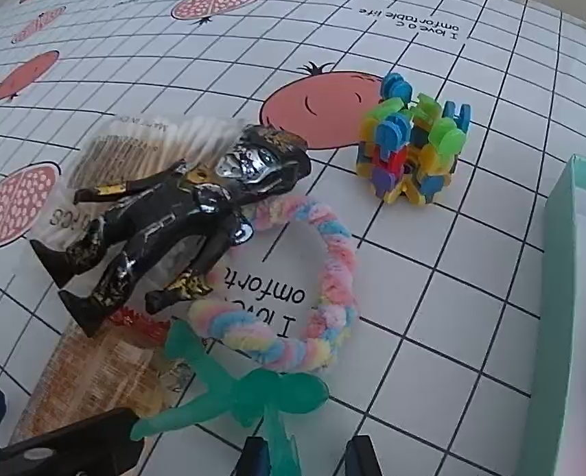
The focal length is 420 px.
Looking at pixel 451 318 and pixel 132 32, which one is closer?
pixel 451 318

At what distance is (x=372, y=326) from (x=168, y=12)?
0.30m

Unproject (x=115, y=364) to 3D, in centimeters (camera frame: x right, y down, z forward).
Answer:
(-5.6, 3.7, 12.0)

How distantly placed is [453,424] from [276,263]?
85 mm

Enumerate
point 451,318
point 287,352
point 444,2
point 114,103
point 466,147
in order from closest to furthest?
point 287,352, point 451,318, point 466,147, point 114,103, point 444,2

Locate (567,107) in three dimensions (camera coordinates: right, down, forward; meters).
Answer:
(0.149, -0.083, 0.194)

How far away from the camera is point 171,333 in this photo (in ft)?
0.41

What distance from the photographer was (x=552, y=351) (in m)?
0.11

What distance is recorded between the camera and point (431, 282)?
0.15 metres

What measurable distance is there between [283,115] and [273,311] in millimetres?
105

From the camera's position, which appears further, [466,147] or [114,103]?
[114,103]

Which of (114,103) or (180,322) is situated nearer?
(180,322)

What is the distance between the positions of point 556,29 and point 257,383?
31.4 cm

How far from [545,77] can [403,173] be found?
0.475 feet

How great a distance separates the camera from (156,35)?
283mm

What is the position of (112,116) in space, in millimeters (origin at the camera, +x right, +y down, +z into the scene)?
(-106, -78, 231)

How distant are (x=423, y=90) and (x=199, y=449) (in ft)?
0.64

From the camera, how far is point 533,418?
108 millimetres

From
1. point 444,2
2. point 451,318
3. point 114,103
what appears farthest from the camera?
point 444,2

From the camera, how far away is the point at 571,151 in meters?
0.17

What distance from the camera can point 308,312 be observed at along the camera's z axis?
5.72 inches

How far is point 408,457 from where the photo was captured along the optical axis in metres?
0.11

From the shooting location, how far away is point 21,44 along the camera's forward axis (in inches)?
14.28
